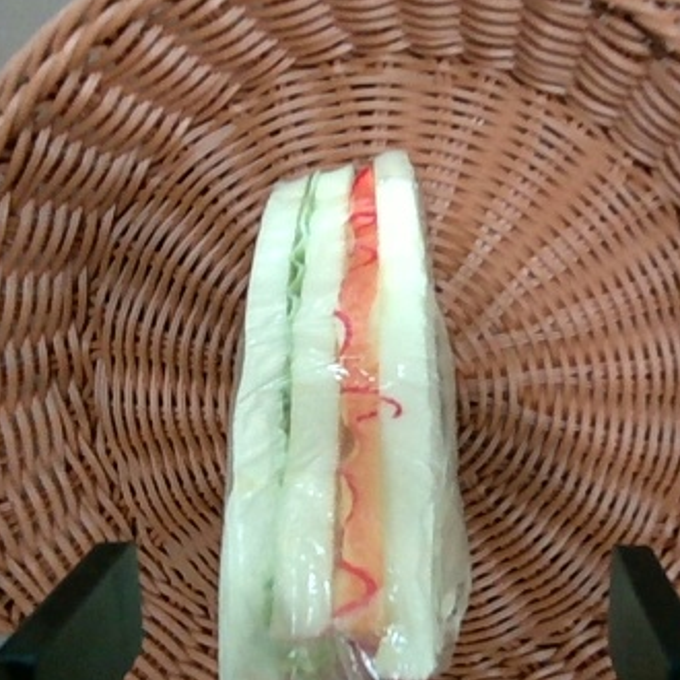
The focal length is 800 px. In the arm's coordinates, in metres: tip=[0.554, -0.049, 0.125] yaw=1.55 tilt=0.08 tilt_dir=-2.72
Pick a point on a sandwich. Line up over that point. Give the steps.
Sandwich: pixel (347, 456)
Where the gripper would land: (385, 542)
Error right in the picture ≈ -0.009 m
Error up in the picture ≈ 0.016 m
Picture right, in the arm's axes = (cos(yaw), sin(yaw)) = (cos(1.55), sin(1.55)) = (0.021, 1.000)
Picture up, in the arm's axes = (-sin(yaw), cos(yaw)) = (-1.000, 0.021)
Move = error right × picture right + error up × picture up = -0.009 × (0.021, 1.000) + 0.016 × (-1.000, 0.021) = (-0.016, -0.009) m
Goal = tip + move = (0.554, -0.049) + (-0.016, -0.009) = (0.538, -0.058) m
Length of the move = √((-0.016)² + (-0.009)²) = 0.018 m
Lined up before the move (within 0.02 m)? 0.018 < 0.02, so yes
